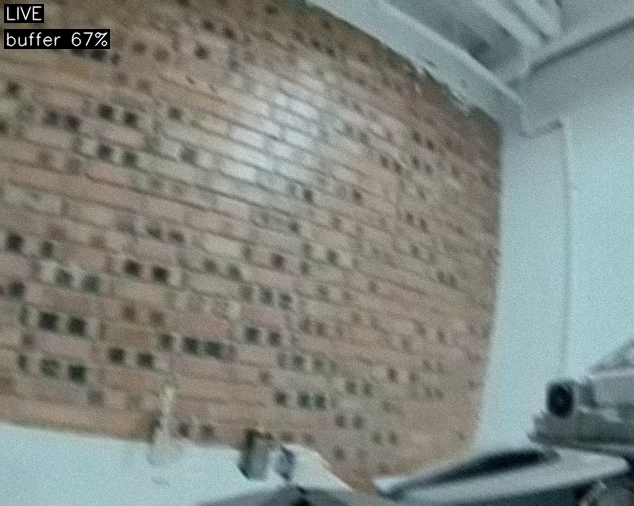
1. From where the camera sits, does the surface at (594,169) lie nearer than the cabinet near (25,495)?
nope
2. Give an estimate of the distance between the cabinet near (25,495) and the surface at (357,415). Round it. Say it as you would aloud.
three feet
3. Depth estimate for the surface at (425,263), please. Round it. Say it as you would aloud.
five feet
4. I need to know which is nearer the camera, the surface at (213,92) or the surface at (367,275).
the surface at (213,92)
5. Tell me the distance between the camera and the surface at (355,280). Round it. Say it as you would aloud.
four feet
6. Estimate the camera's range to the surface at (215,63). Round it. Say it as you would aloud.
four feet
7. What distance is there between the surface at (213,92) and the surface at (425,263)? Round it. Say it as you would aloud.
three feet
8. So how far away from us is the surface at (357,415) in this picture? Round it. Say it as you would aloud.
four feet
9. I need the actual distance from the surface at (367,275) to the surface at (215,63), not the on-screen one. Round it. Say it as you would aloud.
three feet
